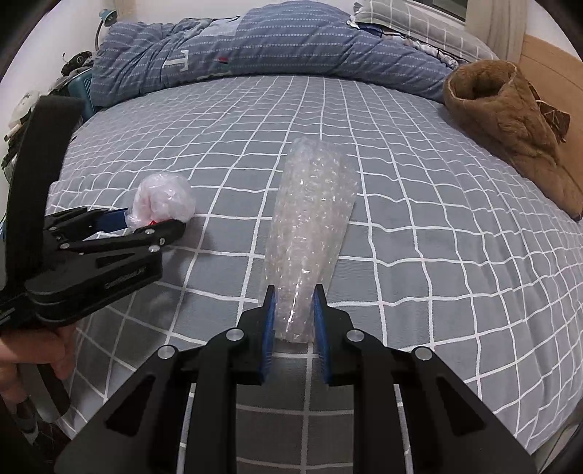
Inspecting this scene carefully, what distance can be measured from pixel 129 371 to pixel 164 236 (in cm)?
10.7

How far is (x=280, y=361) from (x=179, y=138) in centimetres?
36.3

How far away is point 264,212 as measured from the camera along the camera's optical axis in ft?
0.662

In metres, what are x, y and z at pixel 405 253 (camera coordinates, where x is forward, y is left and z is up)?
(0.177, -0.094, -0.013)

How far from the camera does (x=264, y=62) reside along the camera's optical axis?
56.1cm

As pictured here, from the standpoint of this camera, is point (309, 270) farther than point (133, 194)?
No

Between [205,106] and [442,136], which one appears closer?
[442,136]

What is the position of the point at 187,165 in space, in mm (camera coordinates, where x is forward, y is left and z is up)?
(258, 143, 95)

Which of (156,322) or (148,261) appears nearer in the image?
(148,261)

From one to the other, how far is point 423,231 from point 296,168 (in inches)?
5.40

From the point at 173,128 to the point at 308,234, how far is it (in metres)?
0.392

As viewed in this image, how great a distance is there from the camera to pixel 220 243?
18.1 centimetres

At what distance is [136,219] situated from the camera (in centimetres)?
15.3

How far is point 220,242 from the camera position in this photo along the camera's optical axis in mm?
182

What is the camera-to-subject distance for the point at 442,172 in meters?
0.260

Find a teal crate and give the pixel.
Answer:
[82, 87]

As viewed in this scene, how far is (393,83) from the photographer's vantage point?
0.562 meters

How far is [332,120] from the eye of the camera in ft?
1.156
